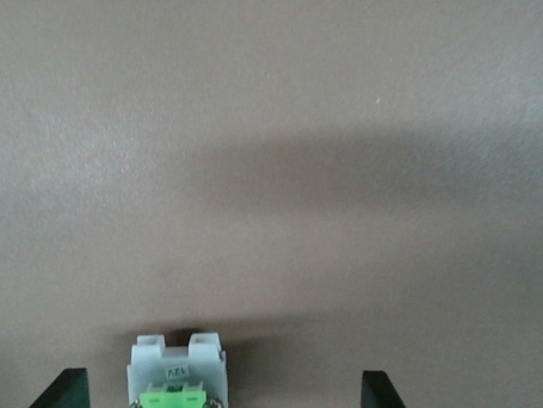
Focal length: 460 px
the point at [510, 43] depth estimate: 18.6 centimetres.
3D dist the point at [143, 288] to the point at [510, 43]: 17.6 centimetres.
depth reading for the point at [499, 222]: 19.3 centimetres.
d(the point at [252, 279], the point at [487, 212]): 10.0 centimetres.
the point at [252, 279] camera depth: 18.9 centimetres.
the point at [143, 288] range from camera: 18.7 centimetres.
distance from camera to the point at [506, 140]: 19.0 centimetres.
